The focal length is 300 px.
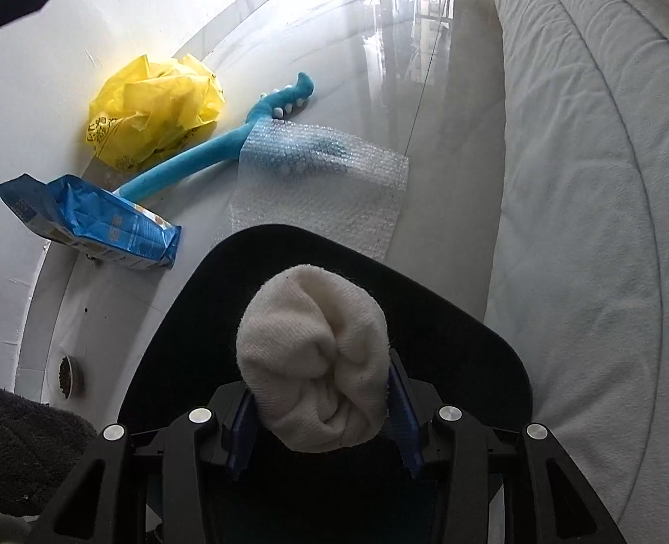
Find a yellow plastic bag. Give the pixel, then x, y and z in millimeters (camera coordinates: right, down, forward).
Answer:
(153,108), at (-376, -346, 486)

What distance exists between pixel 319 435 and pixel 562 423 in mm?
100

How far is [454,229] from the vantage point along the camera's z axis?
45.2 cm

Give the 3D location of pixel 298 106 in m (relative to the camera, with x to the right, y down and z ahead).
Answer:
(-0.075, -0.353, 0.578)

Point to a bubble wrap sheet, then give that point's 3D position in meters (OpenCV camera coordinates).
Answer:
(326,177), at (-0.013, -0.158, 0.493)

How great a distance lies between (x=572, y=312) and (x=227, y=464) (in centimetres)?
14.5

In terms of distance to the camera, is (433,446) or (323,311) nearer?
(433,446)

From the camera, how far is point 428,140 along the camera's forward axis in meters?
0.511

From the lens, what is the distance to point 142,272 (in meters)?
0.516

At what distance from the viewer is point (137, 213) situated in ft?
1.366

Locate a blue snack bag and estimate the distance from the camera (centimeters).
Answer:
(94,222), 32.5 centimeters

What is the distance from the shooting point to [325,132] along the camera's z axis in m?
0.503

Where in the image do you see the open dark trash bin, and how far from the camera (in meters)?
(474,340), 0.141 meters

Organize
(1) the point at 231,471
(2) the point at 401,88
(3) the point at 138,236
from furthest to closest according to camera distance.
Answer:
(2) the point at 401,88 > (3) the point at 138,236 > (1) the point at 231,471

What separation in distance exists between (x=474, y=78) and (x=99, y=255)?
0.855 meters

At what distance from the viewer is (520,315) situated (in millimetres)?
164

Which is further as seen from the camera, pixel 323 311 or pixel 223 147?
pixel 223 147

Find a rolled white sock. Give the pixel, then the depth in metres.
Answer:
(314,363), 0.088 metres

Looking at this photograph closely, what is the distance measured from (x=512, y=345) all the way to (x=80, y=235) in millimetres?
478

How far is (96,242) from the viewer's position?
33.3 centimetres

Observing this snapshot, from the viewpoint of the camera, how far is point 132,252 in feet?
1.344

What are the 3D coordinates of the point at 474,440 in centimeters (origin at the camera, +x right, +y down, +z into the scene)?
(3.6, 4.2, 6.2)
